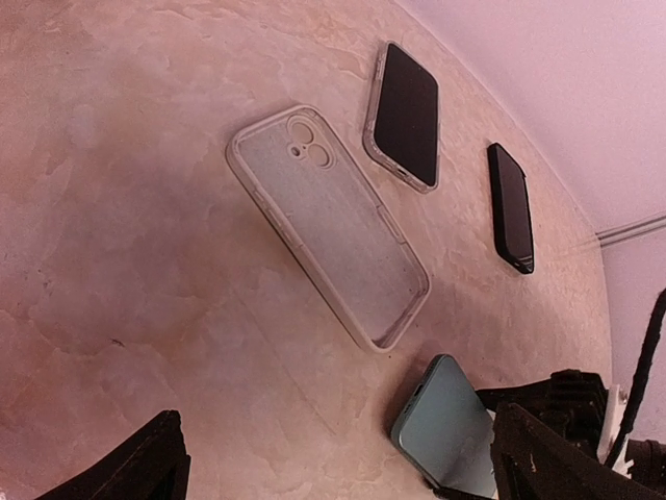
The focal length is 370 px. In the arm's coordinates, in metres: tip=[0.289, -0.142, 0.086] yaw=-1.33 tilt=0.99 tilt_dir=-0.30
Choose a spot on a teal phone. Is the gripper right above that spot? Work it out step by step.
Teal phone: pixel (442, 429)
Where the gripper would land: (230, 409)
Error right in the image ~ 0.132 m
Error up in the image ~ -0.023 m
Image right, in the arm's axes = (cos(yaw), sin(yaw)) = (cos(-1.33), sin(-1.33)) = (0.238, -0.971)
Image up, in the arm's axes = (-sin(yaw), cos(yaw)) = (0.971, 0.238)
Move = error right * image right + error up * image up = 0.132 * (0.238, -0.971) + (-0.023) * (0.971, 0.238) = (0.009, -0.134) m
Goal = tip + move = (0.289, -0.142) + (0.009, -0.134) = (0.298, -0.276) m
Distance to move = sqrt(0.009**2 + (-0.134)**2) = 0.134 m
Lined up (within 0.02 m)? 0.134 >= 0.02, so no
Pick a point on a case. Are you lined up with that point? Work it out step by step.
Case: pixel (289, 160)
Where the gripper would land: (230, 409)
Error right in the image ~ 0.028 m
Error up in the image ~ 0.137 m
Image right, in the arm's axes = (cos(yaw), sin(yaw)) = (cos(-1.33), sin(-1.33)) = (0.238, -0.971)
Image up, in the arm's axes = (-sin(yaw), cos(yaw)) = (0.971, 0.238)
Move = error right * image right + error up * image up = 0.028 * (0.238, -0.971) + 0.137 * (0.971, 0.238) = (0.140, 0.005) m
Goal = tip + move = (0.289, -0.142) + (0.140, 0.005) = (0.429, -0.137) m
Distance to move = sqrt(0.140**2 + 0.005**2) = 0.140 m
Lined up (within 0.02 m)? 0.140 >= 0.02, so no
